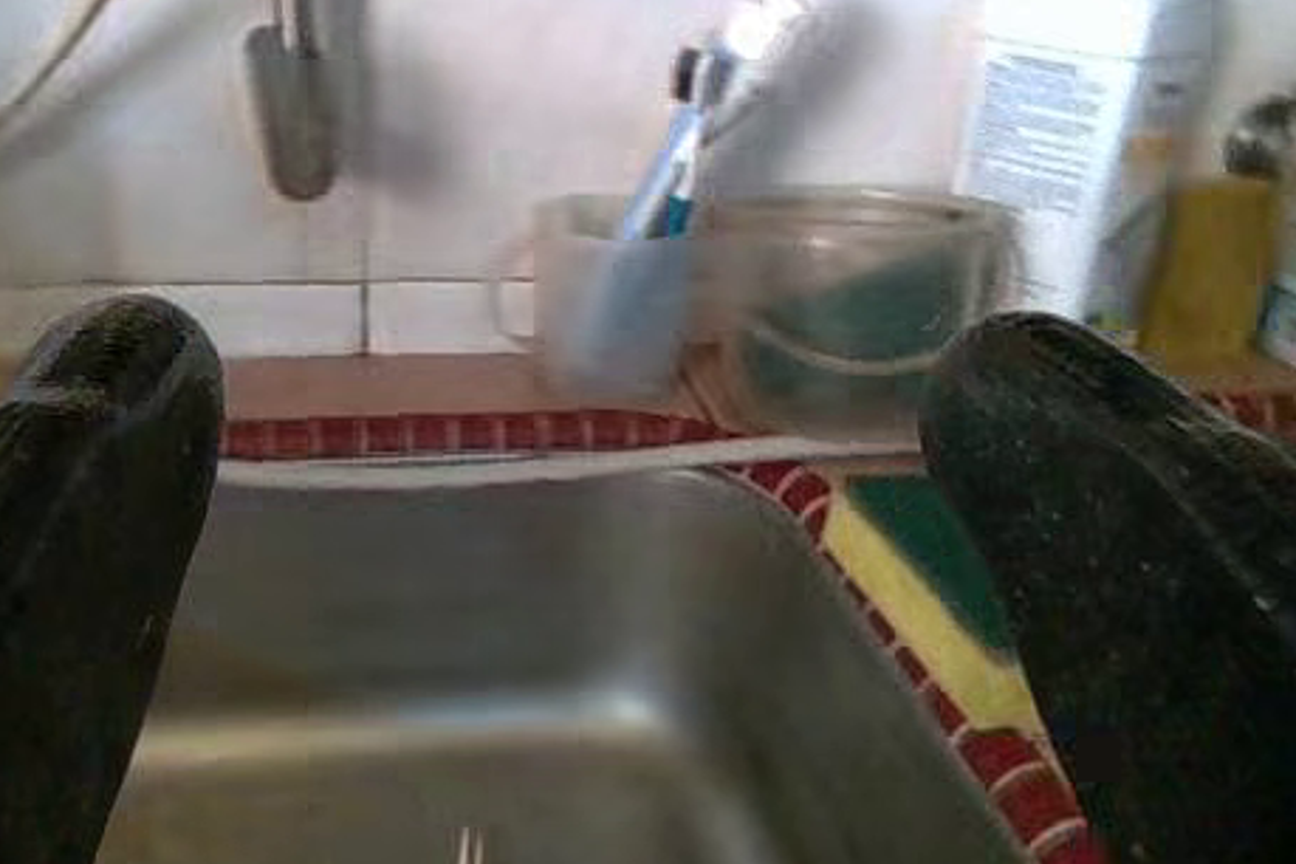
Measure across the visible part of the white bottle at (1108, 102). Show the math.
Actual size ≈ 8.5 cm
Endpoints: (977, 80), (1195, 117)
Size in the image = sqrt((1195 - 977)^2 + (117 - 80)^2) = 221 px
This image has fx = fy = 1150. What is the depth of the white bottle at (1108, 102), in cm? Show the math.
Depth = focal length * actual size / size in the image = 1150 * 8.5 / 221 = 44.2 cm
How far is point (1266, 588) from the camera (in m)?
0.064
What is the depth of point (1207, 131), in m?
0.552
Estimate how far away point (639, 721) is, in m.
0.498
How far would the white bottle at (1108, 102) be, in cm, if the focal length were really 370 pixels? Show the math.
Depth = focal length * actual size / size in the image = 370 * 8.5 / 221 = 14.2 cm
